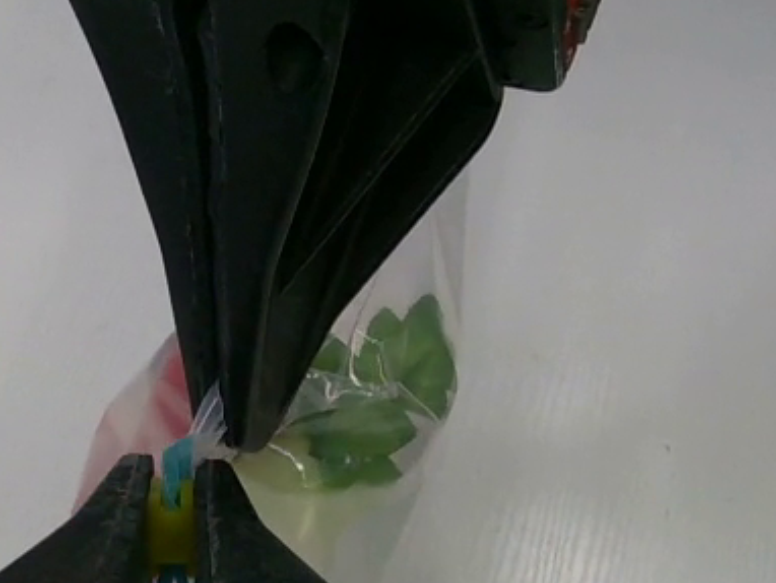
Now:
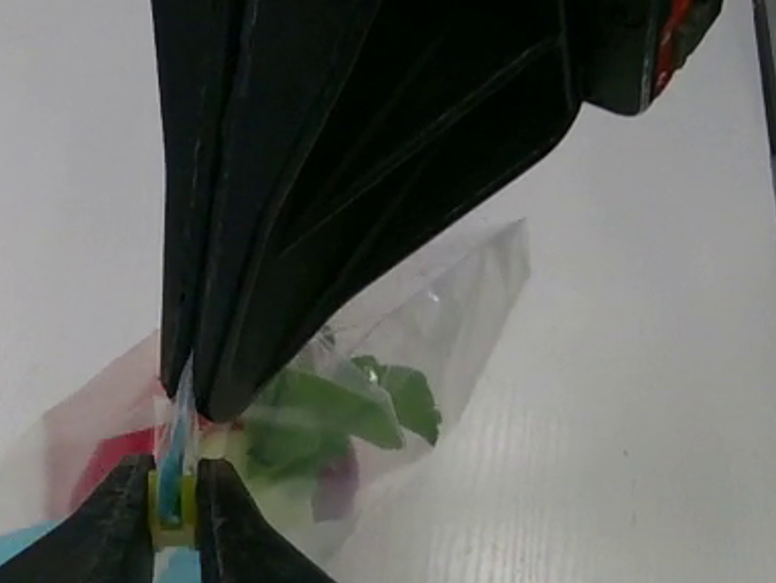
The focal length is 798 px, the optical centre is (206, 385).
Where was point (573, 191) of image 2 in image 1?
[643, 179]
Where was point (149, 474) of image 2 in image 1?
on the gripper
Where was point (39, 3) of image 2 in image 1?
out of view
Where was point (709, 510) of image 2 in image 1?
[745, 508]
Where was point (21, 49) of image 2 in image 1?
hidden
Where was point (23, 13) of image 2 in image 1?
out of view
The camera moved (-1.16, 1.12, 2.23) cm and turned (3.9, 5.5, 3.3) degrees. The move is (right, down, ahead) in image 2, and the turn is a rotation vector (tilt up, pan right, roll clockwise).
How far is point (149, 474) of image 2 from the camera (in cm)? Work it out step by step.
Match in image 1: it moves with the camera, so can't triangulate
Estimated depth ≈ 13.9 cm
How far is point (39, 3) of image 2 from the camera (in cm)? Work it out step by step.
Match in image 1: out of view, so can't triangulate
Estimated depth ≈ 48.5 cm
